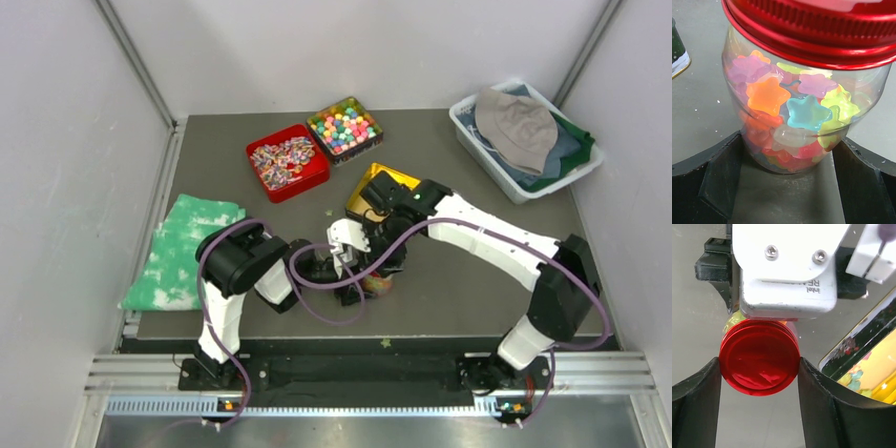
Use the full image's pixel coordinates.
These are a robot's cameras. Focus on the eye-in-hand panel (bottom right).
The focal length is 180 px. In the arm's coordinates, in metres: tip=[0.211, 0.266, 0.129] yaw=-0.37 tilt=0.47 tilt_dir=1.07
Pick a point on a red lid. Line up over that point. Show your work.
Red lid: pixel (759, 364)
Going straight down, the gripper lands at: (761, 362)
Error right in the image: about -0.003 m
Error up in the image: about 0.004 m
Image right, in the arm's axes = (cos(yaw), sin(yaw)) = (cos(-0.37), sin(-0.37)) = (0.932, -0.362)
Image up, in the arm's axes = (-sin(yaw), cos(yaw)) = (0.362, 0.932)
Move = error right * image right + error up * image up = -0.003 * (0.932, -0.362) + 0.004 * (0.362, 0.932) = (-0.001, 0.005) m
New position = tip + move = (0.211, 0.266) + (-0.001, 0.005) = (0.210, 0.271) m
Distance to move = sqrt((-0.001)^2 + 0.005^2) = 0.005 m
Lined up already (within 0.02 m)? 0.005 < 0.02, so yes
